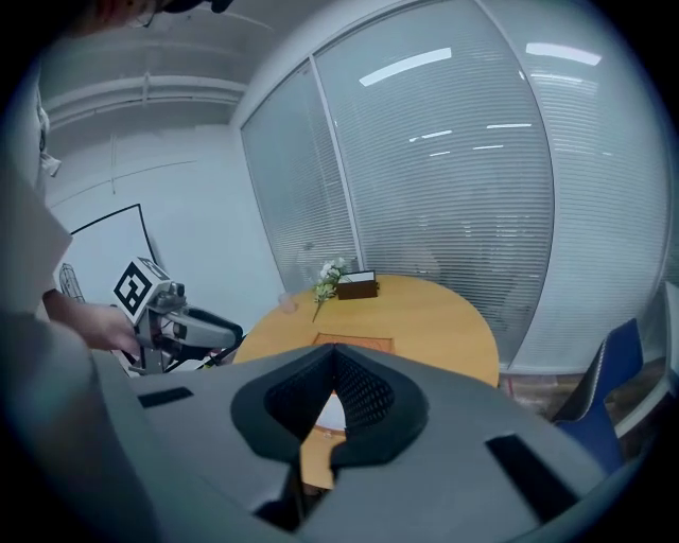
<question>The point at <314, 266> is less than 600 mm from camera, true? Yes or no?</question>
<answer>No.</answer>
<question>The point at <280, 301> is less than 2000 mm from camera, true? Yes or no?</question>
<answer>Yes.</answer>
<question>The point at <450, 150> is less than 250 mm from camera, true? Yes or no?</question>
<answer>No.</answer>
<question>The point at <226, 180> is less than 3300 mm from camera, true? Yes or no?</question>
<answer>Yes.</answer>
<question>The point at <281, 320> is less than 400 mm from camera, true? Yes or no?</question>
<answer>No.</answer>
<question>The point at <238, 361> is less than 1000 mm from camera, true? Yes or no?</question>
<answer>Yes.</answer>
